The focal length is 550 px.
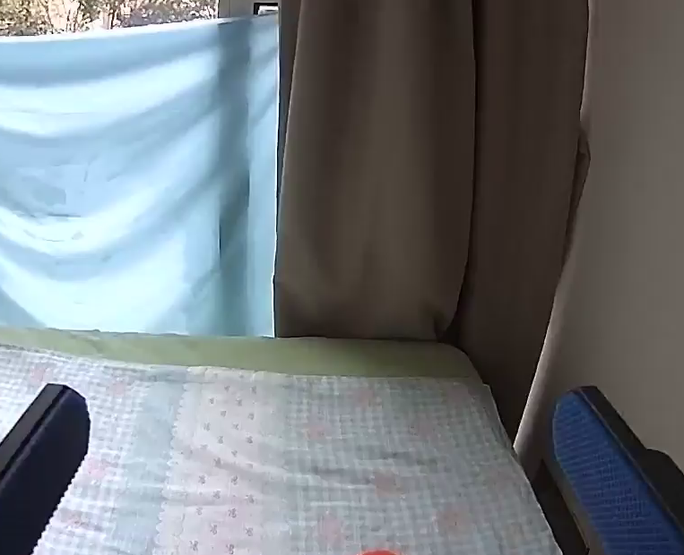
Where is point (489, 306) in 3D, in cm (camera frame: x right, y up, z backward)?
(28.1, -5.8, -103.1)

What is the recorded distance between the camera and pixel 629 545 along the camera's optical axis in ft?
0.26

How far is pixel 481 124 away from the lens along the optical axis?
35.37 inches

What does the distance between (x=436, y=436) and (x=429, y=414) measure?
0.06 meters

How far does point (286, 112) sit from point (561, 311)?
2.056ft

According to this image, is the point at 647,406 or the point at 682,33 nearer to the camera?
the point at 682,33

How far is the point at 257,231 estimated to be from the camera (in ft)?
3.90

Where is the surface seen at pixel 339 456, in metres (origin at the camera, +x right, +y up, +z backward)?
(-0.002, -0.264, -0.780)

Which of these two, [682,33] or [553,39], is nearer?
[682,33]

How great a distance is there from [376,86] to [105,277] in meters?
0.76

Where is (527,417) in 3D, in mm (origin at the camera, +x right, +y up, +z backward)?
(398, -305, -1114)

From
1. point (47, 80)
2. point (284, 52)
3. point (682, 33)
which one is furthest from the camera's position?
point (47, 80)

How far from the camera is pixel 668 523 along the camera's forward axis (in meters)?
0.07

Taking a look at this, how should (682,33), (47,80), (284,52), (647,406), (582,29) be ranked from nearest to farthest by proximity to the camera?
1. (682,33)
2. (647,406)
3. (582,29)
4. (284,52)
5. (47,80)

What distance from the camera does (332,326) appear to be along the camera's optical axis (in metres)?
1.08

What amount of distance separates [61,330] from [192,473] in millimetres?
478

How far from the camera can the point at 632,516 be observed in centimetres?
8.1

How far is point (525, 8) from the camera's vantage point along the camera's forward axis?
2.614 feet

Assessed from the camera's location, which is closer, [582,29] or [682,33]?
[682,33]

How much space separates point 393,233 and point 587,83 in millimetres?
440

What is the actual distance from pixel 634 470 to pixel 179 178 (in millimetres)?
1142

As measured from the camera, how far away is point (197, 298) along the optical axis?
1258 millimetres

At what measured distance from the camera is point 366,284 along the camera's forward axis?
1027mm
